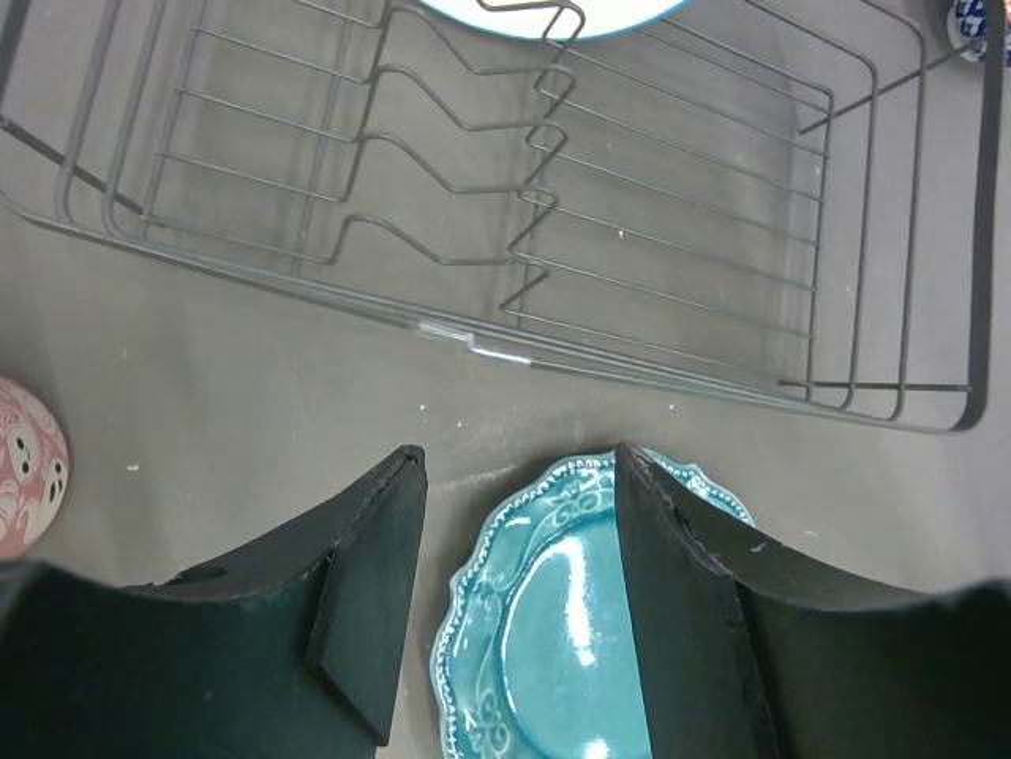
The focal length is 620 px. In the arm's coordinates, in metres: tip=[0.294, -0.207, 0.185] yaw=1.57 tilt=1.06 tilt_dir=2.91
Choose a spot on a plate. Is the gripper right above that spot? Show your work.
Plate: pixel (534, 671)
Where the gripper would land: (394, 465)
Offset right in the picture ≈ 0.072 m
Offset up in the picture ≈ -0.104 m
Picture right, in the arm's axes = (cos(yaw), sin(yaw)) = (cos(1.57), sin(1.57)) = (0.001, 1.000)
Picture up, in the arm's axes = (-sin(yaw), cos(yaw)) = (-1.000, 0.001)
Move = offset right × picture right + offset up × picture up = 0.072 × (0.001, 1.000) + (-0.104) × (-1.000, 0.001) = (0.104, 0.072) m
New position = tip + move = (0.294, -0.207) + (0.104, 0.072) = (0.398, -0.135) m
Length of the move = √(0.104² + 0.072²) = 0.126 m
Lined up (within 0.02 m)? 0.126 ≥ 0.02, so no
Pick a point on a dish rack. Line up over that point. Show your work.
Dish rack: pixel (686, 204)
Where the gripper would land: (394, 465)
Offset right in the picture ≈ 0.174 m
Offset up in the picture ≈ 0.158 m
Picture right, in the arm's axes = (cos(yaw), sin(yaw)) = (cos(1.57), sin(1.57)) = (0.001, 1.000)
Picture up, in the arm's axes = (-sin(yaw), cos(yaw)) = (-1.000, 0.001)
Move = offset right × picture right + offset up × picture up = 0.174 × (0.001, 1.000) + 0.158 × (-1.000, 0.001) = (-0.158, 0.174) m
New position = tip + move = (0.294, -0.207) + (-0.158, 0.174) = (0.136, -0.033) m
Length of the move = √((-0.158)² + 0.174²) = 0.235 m
Already lined up (within 0.02 m)? 0.235 ≥ 0.02, so no
